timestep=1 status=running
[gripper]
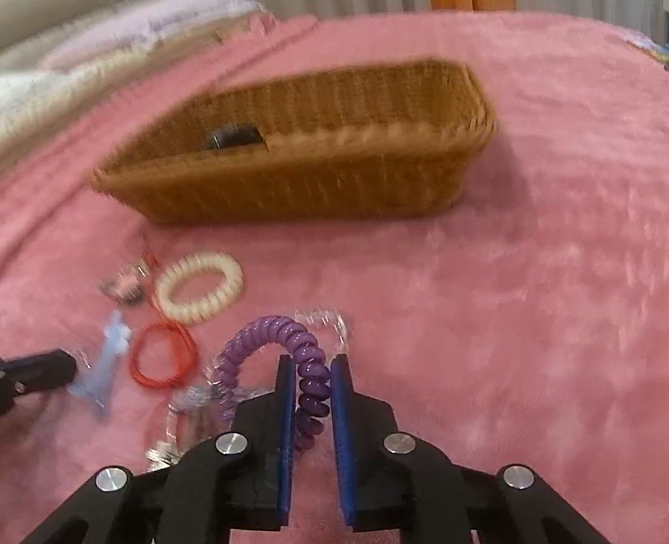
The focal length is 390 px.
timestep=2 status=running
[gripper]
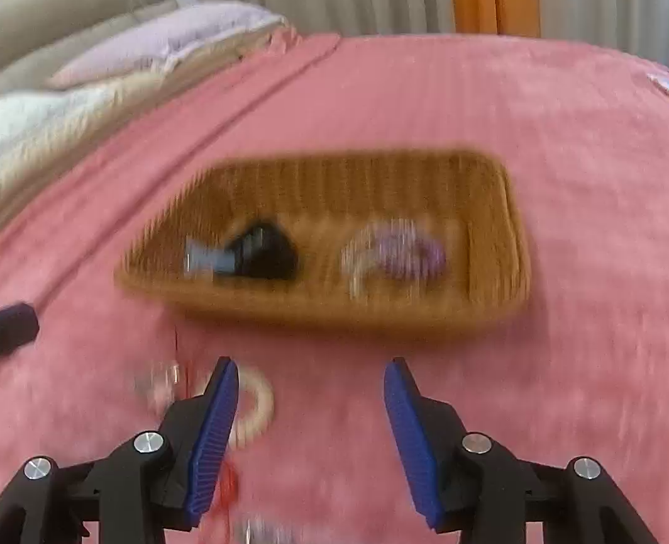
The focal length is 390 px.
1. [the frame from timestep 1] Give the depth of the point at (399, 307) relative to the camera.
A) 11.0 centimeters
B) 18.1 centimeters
B) 18.1 centimeters
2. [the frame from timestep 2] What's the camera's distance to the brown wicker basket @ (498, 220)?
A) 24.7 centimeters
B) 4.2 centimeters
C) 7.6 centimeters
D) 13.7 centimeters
A) 24.7 centimeters
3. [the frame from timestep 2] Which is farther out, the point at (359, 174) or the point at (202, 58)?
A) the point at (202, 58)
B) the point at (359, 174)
A) the point at (202, 58)
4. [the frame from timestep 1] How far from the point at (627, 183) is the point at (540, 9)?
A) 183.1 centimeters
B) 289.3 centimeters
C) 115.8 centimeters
A) 183.1 centimeters
